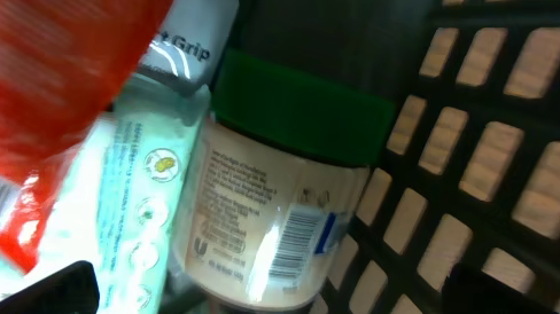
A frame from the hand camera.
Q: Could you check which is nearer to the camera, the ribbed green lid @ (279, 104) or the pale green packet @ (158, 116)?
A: the ribbed green lid
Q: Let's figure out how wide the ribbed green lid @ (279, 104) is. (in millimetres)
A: 23 millimetres
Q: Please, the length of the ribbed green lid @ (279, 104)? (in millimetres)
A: 62 millimetres
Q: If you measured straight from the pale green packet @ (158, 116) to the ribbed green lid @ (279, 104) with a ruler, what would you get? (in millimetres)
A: 51 millimetres
